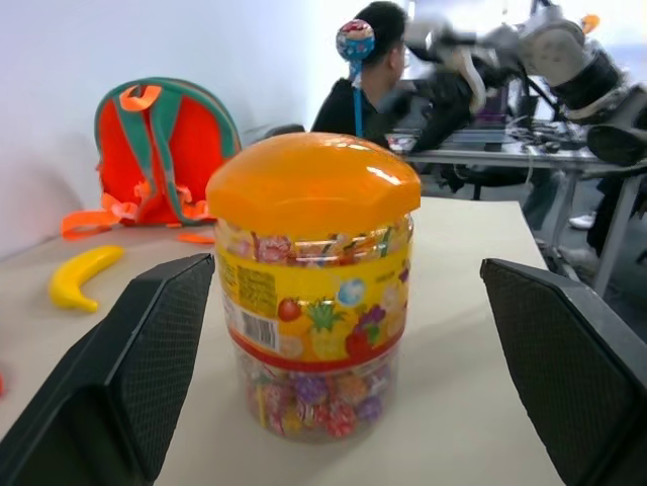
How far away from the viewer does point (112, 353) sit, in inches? I'd say 2.3 inches.
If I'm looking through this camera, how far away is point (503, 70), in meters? 0.376 meters from the camera.
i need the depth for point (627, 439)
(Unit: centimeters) Looks like 5.7 centimeters.
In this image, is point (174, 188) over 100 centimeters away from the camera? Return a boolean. false
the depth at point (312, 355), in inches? Estimated at 8.8 inches.
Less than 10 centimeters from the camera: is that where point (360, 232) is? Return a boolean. false
